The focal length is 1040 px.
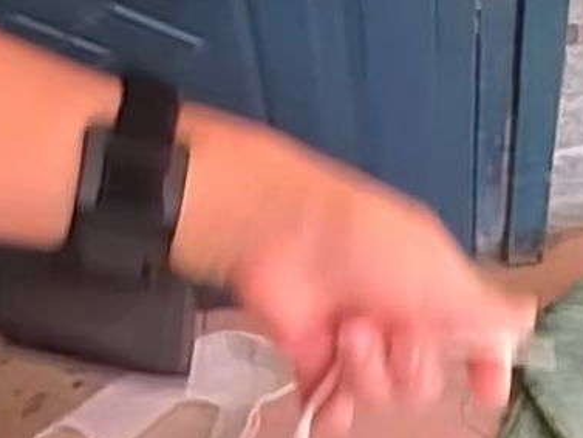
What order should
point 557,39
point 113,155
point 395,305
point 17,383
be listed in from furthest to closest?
point 17,383 → point 557,39 → point 395,305 → point 113,155

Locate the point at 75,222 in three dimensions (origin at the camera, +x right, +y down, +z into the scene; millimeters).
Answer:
(-75, 1, 362)

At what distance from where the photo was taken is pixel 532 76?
889mm

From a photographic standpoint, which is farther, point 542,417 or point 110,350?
point 542,417

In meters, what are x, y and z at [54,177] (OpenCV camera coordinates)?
(-0.081, -0.014, 0.361)

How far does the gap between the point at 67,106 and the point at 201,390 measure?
1.428 feet

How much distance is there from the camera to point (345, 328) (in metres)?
0.400

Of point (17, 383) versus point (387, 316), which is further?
point (17, 383)

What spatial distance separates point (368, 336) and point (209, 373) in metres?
0.372

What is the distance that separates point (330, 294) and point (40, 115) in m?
0.124

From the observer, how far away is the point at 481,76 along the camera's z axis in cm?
90.9

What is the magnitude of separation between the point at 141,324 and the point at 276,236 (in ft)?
0.201

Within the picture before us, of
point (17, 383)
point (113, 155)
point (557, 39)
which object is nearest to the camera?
point (113, 155)

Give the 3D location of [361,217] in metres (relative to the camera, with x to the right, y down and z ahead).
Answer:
(0.026, -0.001, 0.392)

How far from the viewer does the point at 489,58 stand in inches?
34.95

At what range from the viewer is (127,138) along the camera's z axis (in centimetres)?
35.5

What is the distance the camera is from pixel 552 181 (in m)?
1.005

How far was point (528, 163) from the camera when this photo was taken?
3.167 ft

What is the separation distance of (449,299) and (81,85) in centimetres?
15.9

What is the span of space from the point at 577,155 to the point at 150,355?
724 millimetres

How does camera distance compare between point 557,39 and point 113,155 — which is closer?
point 113,155

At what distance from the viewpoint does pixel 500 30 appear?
33.89 inches

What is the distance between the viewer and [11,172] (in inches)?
14.11
